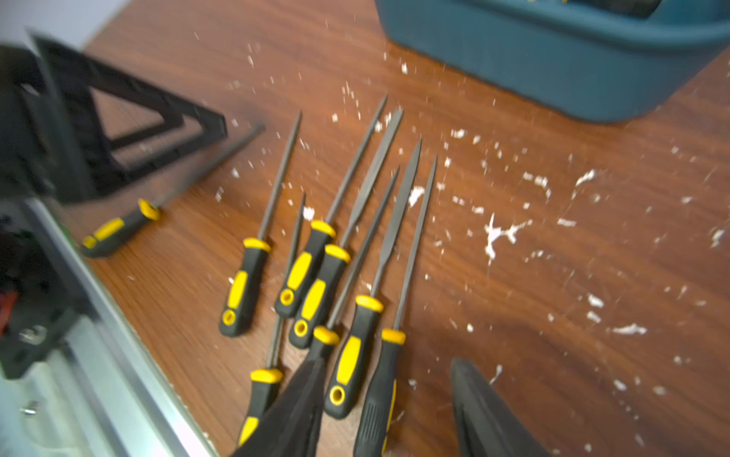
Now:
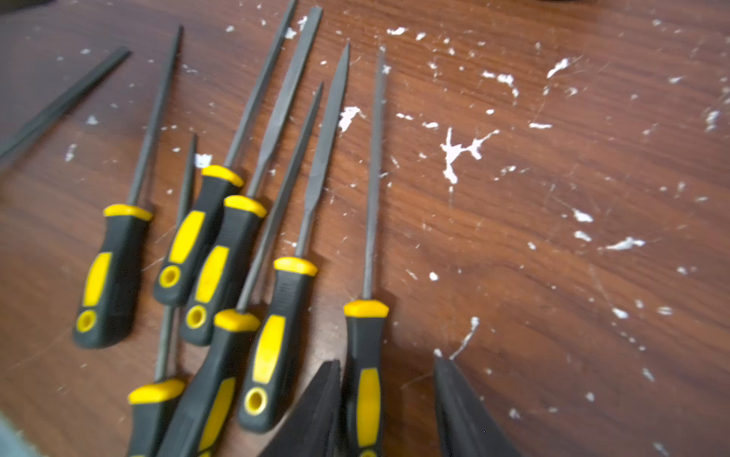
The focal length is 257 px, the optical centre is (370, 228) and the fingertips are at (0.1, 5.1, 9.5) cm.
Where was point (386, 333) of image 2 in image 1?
[429, 364]
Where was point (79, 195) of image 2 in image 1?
[223, 225]
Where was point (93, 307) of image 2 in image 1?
[234, 309]
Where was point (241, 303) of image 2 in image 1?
[329, 323]
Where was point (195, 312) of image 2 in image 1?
[300, 324]
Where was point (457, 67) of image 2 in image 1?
[503, 167]
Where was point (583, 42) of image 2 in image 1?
[609, 158]
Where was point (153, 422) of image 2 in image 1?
[264, 396]
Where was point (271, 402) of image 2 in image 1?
[347, 399]
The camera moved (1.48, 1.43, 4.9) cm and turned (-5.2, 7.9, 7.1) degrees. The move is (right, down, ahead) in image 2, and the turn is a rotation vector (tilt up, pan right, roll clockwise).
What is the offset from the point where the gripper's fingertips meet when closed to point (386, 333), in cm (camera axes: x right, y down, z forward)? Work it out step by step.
Match in image 1: (429, 364)
Lens distortion: small
With the camera's turn undone = (429, 364) rotated by (5.2, -7.9, -7.1) degrees = (405, 327)
Disparity in x = 405 - 386 = 19 px
Pixels from centre = 405 - 370 = 35 px
Depth = (focal length · move right - pixels from centre · move ahead) / disparity = (257 · 1.48 - 35 · 4.9) / 19 = (380.36 - 171.5) / 19 = 208.86 / 19 = 11.0 cm
Right of the camera ≈ 0.7 cm
Down from the camera ≈ 4.1 cm
Offset = (right, down, depth) - fingertips = (0.7, 4.1, 11.0) - (0.1, 5.1, 9.5) = (0.6, -1.0, 1.5) cm
Between the fingers? no
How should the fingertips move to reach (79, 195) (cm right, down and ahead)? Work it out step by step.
Match in image 1: (223, 225)
Lens distortion: small
With the camera's turn undone = (223, 225) rotated by (5.2, -7.9, -7.1) degrees = (171, 223)
Disparity in x = 171 - 79 = 92 px
Pixels from centre = 171 - 370 = -199 px
Depth = (focal length · move right - pixels from centre · move ahead) / disparity = (257 · 1.48 - (-199) · 4.9) / 92 = (380.36 - (-975.1)) / 92 = 1355.46 / 92 = 14.7 cm
Right of the camera ≈ -16.8 cm
Down from the camera ≈ -1.8 cm
Offset = (right, down, depth) - fingertips = (-16.8, -1.8, 14.7) - (0.1, 5.1, 9.5) = (-16.9, -6.9, 5.2) cm
Between the fingers? no
